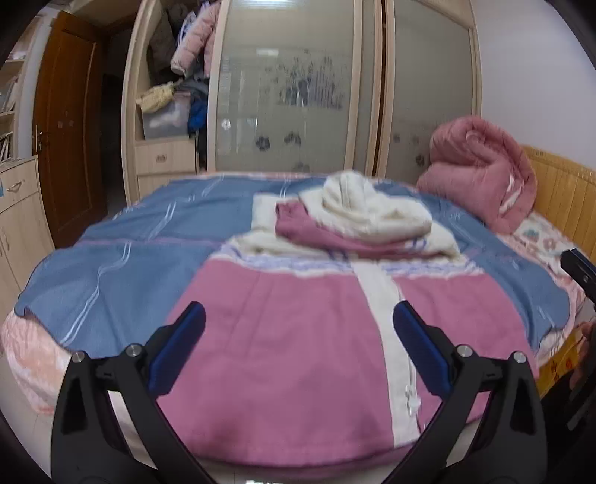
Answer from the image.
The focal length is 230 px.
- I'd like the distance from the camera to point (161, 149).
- Roughly 1.155m.
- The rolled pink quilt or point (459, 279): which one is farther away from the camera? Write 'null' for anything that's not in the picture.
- It's the rolled pink quilt.
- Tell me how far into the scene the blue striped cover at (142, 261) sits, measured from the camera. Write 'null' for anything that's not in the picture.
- I'd say 0.336m.
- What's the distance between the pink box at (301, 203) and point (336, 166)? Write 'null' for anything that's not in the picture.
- null
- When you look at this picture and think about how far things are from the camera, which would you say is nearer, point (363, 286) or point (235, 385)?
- That's point (235, 385).
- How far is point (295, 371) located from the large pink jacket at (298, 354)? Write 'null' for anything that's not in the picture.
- Approximately 0.020m.
